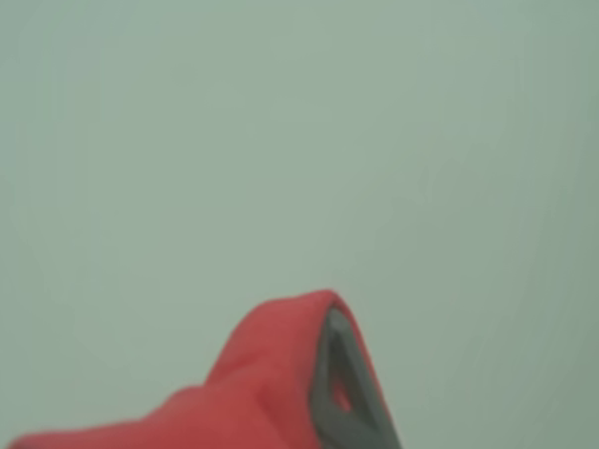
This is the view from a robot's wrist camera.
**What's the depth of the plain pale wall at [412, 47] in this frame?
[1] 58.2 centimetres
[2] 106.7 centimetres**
[1]

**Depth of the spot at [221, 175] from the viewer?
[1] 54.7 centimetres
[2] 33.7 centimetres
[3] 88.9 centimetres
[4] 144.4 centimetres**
[1]

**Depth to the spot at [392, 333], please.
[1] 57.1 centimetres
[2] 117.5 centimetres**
[1]

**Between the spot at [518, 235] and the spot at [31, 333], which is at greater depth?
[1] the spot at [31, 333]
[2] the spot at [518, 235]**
[2]

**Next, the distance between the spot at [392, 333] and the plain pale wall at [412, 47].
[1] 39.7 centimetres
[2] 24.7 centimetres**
[2]

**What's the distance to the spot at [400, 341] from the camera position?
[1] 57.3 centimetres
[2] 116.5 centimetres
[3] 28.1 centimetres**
[1]

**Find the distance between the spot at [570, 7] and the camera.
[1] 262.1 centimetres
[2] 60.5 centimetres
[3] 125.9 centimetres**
[2]

